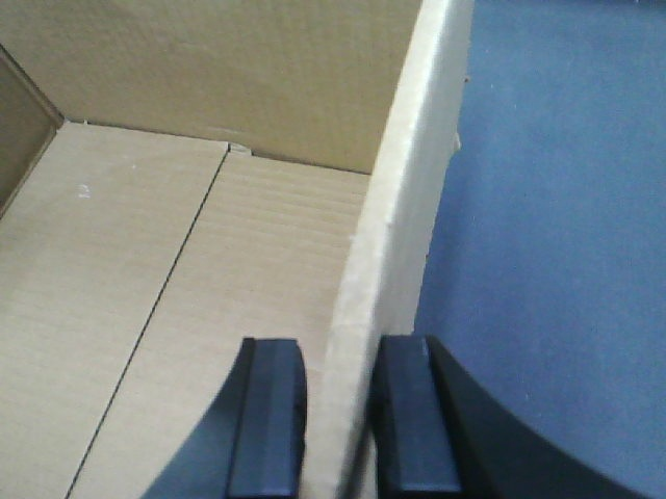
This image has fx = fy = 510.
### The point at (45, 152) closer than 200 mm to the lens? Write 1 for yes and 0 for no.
0

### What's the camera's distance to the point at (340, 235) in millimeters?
333 mm

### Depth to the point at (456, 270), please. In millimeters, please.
501 mm

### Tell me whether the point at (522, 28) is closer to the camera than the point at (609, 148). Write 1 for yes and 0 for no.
0

